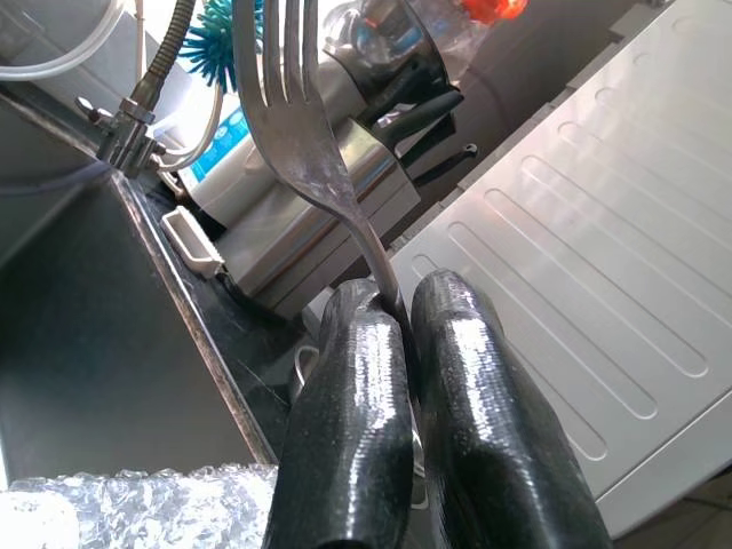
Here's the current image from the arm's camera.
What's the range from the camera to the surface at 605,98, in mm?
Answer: The depth is 704 mm.
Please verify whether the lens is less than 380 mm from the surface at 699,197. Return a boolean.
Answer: false
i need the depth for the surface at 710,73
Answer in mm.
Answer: It's about 651 mm away.
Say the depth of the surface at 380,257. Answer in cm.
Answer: The depth is 9.3 cm.
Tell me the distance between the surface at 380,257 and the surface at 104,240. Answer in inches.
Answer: approx 17.3 in
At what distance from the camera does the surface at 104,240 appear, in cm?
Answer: I'd say 44.2 cm.
